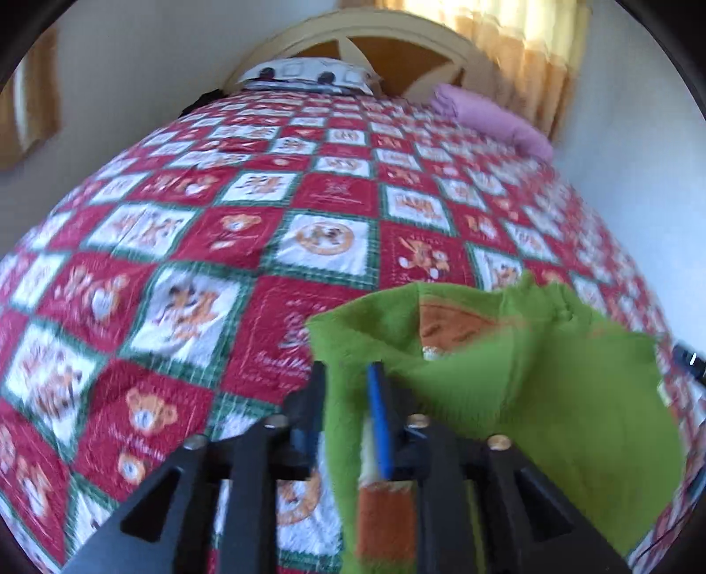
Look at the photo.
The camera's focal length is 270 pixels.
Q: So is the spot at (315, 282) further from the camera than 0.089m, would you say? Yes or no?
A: Yes
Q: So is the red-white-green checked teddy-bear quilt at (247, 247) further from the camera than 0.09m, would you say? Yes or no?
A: Yes
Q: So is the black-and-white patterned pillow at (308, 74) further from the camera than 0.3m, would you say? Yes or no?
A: Yes
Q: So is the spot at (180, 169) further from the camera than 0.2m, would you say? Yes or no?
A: Yes
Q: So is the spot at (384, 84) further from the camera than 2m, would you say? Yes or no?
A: No
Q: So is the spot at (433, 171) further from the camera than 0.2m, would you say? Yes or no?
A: Yes
